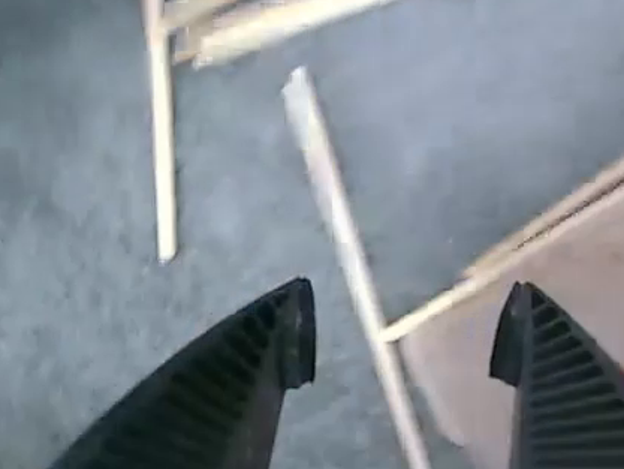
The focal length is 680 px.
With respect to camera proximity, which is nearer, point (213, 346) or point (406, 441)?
point (213, 346)

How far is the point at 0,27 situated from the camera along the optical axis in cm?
23.9

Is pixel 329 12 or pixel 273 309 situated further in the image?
pixel 329 12

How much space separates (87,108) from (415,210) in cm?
13.1

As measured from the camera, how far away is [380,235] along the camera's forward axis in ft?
0.907

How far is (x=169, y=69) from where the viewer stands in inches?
10.01

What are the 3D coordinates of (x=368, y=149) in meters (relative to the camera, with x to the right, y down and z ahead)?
(0.023, -0.034, 0.269)

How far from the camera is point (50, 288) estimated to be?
10.31 inches

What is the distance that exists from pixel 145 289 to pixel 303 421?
0.086 m

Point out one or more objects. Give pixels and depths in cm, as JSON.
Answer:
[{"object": "single chopstick", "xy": [356, 267], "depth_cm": 27.7}]

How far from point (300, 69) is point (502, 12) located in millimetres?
88

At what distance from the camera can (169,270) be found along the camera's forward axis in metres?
0.269

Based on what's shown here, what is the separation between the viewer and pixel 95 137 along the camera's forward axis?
25.1cm

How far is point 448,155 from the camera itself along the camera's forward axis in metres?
0.275

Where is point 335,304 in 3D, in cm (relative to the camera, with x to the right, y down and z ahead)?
(1.0, 2.9, 28.0)

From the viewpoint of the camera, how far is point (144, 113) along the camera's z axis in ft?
0.825

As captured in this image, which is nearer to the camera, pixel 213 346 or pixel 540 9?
pixel 213 346

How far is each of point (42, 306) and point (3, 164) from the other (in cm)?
5.5
